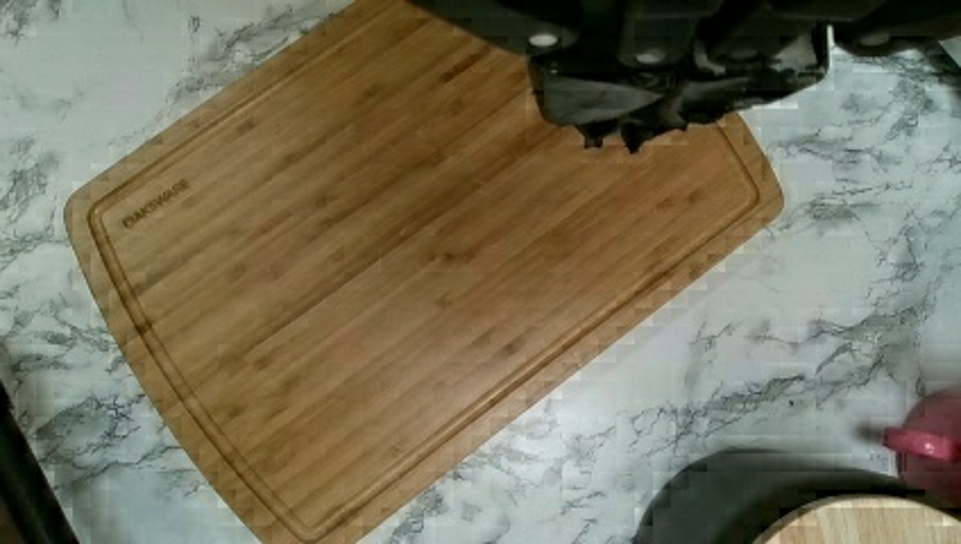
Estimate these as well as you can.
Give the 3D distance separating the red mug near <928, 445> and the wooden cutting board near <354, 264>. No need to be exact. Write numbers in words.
Thirty-five centimetres.
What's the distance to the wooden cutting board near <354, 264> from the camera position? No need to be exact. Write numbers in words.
Forty-six centimetres.
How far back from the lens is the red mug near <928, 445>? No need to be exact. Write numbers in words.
Thirty-nine centimetres.
